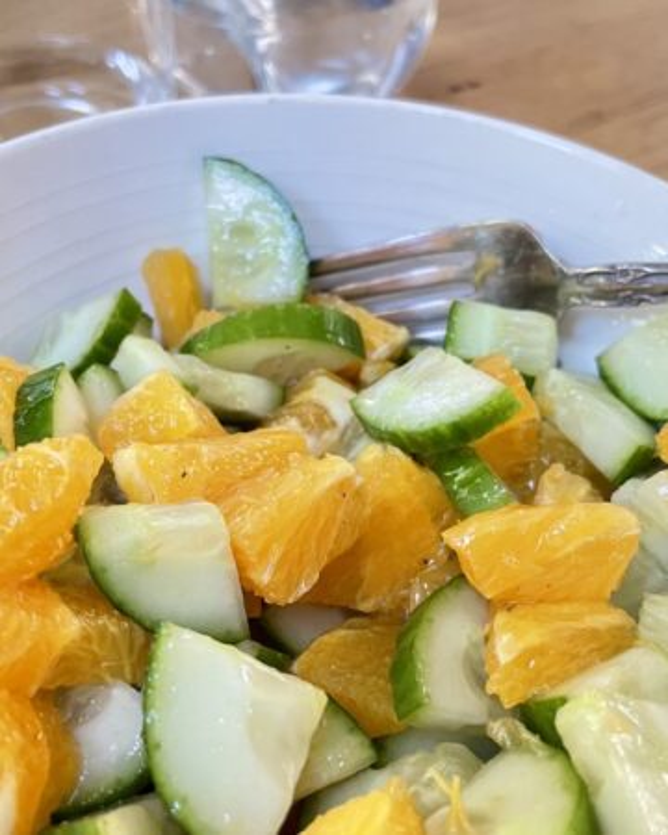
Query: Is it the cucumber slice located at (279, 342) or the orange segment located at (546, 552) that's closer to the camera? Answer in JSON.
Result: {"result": "orange segment"}
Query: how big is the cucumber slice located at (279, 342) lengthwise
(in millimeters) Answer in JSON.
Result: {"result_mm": 35}
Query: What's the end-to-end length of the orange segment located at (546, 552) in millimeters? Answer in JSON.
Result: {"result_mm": 30}
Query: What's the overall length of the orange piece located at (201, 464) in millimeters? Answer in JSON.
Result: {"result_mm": 33}
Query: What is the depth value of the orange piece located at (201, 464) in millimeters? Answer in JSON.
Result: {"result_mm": 327}
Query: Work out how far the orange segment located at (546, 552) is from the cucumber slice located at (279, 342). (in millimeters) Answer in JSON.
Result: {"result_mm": 81}
